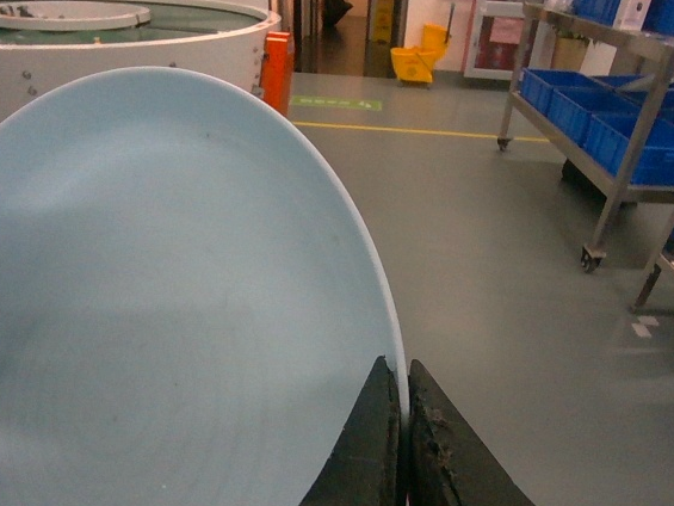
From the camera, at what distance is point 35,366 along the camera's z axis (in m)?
0.145

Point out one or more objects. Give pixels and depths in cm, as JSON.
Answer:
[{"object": "blue tray", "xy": [166, 327], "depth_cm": 13.3}]

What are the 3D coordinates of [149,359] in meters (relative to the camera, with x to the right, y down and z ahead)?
(-0.052, 0.030, 0.133)

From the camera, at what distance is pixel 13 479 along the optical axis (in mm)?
133

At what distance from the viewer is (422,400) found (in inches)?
3.20

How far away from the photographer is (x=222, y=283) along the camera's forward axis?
0.427 feet

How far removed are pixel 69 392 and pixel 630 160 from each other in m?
1.977

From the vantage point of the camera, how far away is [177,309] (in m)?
0.134

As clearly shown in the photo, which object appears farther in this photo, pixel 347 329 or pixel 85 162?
pixel 85 162

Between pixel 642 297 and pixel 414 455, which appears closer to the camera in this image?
pixel 414 455

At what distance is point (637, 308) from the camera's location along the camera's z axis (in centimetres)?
174.8

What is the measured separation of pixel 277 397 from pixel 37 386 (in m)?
0.079

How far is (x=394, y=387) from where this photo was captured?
0.279 ft

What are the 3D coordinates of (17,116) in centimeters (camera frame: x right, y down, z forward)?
(-9.1, -3.9, 14.0)

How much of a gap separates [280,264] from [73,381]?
73mm

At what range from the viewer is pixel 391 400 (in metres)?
0.082

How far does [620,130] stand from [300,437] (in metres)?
2.432

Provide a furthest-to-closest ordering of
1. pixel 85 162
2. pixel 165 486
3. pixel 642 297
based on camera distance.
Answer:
1. pixel 642 297
2. pixel 85 162
3. pixel 165 486
